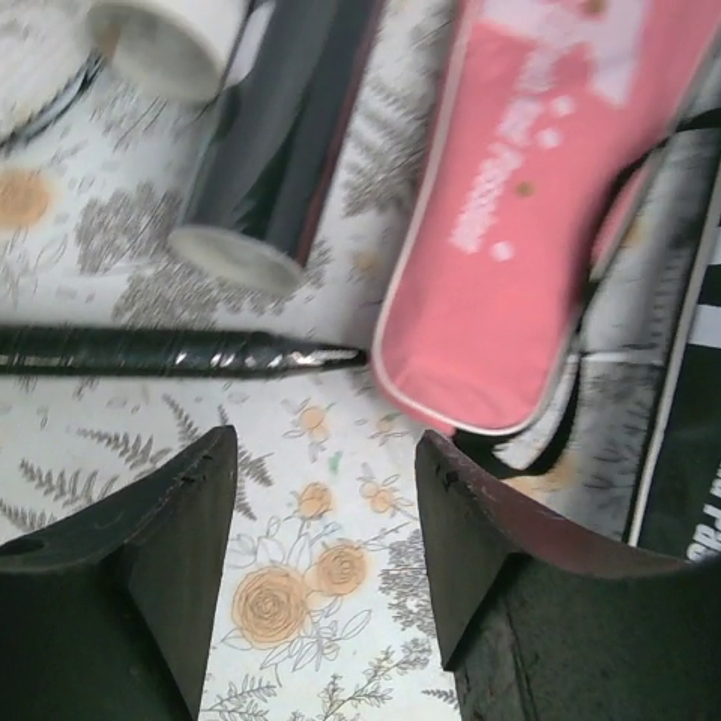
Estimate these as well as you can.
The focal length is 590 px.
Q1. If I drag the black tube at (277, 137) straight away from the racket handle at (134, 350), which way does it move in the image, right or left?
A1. right

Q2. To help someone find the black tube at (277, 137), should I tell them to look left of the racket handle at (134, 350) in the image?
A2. no

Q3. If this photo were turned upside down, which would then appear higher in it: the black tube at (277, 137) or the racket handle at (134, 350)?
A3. the racket handle

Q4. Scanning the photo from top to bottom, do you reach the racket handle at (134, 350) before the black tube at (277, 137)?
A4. no

